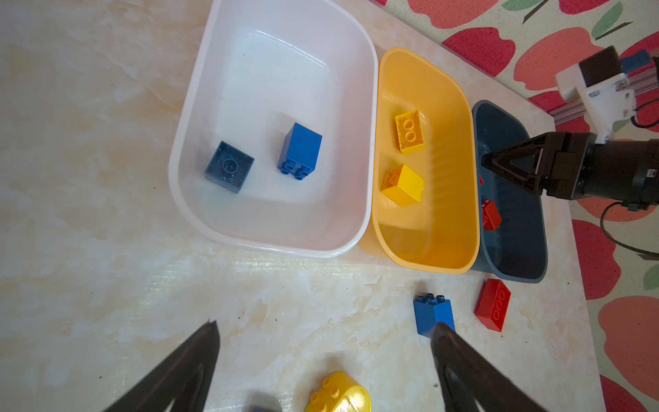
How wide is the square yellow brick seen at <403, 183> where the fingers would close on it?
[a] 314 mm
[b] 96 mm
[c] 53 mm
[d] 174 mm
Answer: c
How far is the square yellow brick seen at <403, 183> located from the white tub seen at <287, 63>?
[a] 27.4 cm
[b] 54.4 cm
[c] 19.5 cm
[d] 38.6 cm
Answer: c
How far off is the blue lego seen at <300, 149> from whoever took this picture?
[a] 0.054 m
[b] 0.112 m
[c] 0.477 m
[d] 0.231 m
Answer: d
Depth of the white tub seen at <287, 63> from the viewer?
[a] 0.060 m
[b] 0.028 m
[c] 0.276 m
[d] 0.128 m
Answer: c
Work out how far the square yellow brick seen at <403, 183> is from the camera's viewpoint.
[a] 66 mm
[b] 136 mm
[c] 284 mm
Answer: c
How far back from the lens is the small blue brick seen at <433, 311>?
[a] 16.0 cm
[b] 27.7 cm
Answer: b
